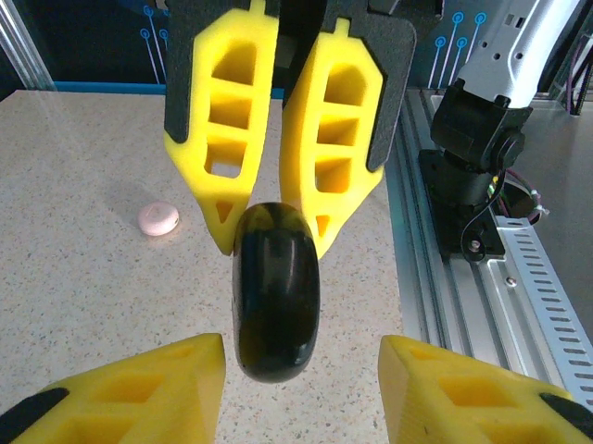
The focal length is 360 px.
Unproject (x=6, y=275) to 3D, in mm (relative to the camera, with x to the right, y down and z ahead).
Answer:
(-320, 59, 393)

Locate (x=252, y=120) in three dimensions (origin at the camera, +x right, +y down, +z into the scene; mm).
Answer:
(-11, -26, 92)

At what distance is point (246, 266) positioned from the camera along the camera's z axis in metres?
0.084

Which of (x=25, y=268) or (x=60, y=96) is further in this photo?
(x=60, y=96)

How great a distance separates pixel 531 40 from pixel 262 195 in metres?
0.325

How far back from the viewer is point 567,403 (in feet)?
0.190

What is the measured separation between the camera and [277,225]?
0.289 ft

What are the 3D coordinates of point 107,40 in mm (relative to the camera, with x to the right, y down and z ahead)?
(-361, -346, 681)

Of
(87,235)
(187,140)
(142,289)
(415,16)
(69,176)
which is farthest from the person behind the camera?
(69,176)

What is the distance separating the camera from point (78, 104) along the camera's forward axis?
66.5 centimetres

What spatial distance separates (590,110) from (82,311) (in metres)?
0.824

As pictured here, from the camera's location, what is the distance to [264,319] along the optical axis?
0.077m

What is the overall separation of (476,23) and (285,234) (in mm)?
676

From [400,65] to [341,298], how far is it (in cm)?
29.9

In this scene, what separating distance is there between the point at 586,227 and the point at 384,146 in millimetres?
467

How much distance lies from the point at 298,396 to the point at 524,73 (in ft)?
1.140

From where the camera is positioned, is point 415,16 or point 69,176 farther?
point 69,176

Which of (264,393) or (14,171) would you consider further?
(14,171)

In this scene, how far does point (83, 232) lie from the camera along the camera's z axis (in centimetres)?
43.6

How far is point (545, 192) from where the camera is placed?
0.477m

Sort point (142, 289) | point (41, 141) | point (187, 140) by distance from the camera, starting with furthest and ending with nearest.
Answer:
1. point (41, 141)
2. point (142, 289)
3. point (187, 140)

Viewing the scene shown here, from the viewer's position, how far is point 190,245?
1.377ft

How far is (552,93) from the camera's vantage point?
64.4cm
